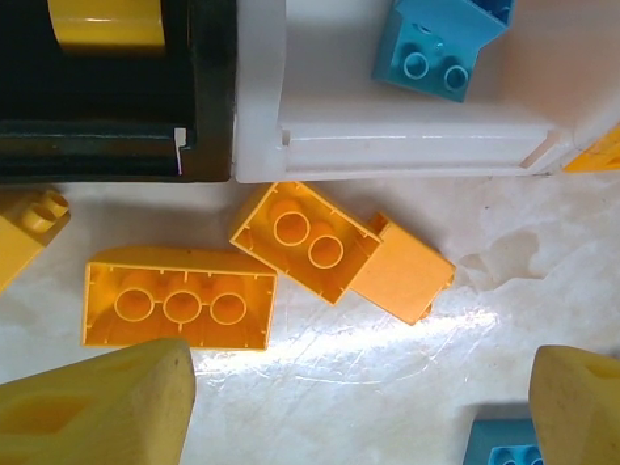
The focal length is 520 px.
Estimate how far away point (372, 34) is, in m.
0.196
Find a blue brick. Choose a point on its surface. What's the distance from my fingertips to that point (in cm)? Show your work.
Where the fingertips would meet: pixel (364, 368), depth ≈ 9.4 cm
Blue brick: pixel (418, 60), depth ≈ 18.2 cm
Ahead = object depth − fingertip depth = 18.2 − 9.4 = 8.8 cm
Right of the fingertips ≈ 2.0 cm
Down from the fingertips ≈ -7.6 cm
Total distance = √(ahead² + right² + down²) = √(8.8² + 2.0² + (-7.6)²) = 11.8 cm
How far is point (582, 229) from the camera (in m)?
0.247
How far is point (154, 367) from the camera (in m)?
0.078
